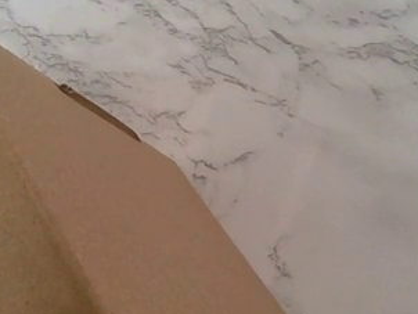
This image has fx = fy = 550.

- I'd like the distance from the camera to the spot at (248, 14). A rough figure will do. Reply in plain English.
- Approximately 27 cm.
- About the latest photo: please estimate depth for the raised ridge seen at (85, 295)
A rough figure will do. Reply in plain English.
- 9 cm, roughly.
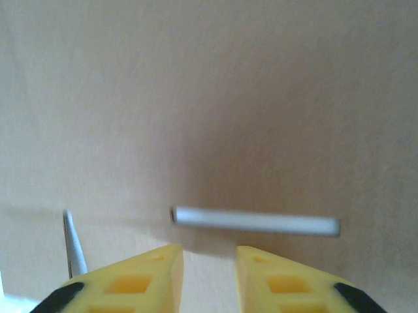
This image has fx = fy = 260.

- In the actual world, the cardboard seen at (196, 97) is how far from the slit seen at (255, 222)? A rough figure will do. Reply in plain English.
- Approximately 5 cm.
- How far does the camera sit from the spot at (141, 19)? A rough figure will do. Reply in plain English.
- That's 8 cm.
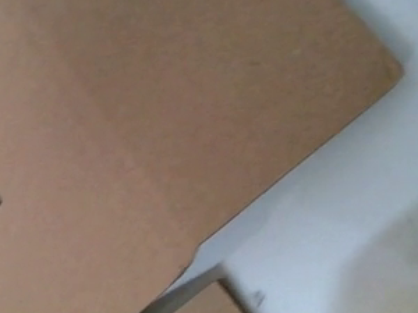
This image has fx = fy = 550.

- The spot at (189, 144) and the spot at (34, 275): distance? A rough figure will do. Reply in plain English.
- Looks like 9 cm.
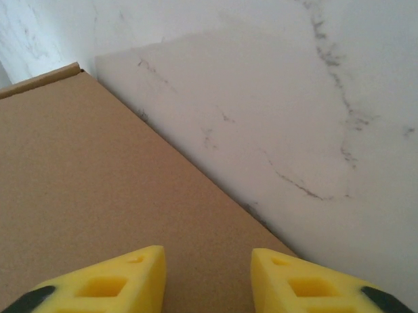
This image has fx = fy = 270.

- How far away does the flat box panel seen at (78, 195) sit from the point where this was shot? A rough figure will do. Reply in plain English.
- Around 12 cm.
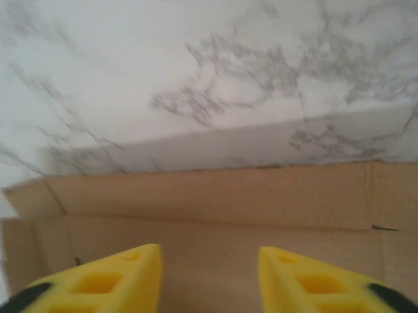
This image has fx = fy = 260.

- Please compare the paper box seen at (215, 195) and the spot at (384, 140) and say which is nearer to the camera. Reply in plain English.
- The spot at (384, 140) is closer to the camera.
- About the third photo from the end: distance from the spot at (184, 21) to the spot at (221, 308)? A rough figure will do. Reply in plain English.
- Around 6 cm, point to point.
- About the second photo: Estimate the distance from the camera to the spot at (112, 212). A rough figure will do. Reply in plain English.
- The camera is 11 cm from the spot at (112, 212).
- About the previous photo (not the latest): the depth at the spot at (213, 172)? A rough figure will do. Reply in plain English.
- That's 13 cm.
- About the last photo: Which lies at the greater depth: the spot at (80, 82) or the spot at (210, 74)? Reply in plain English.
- the spot at (80, 82)
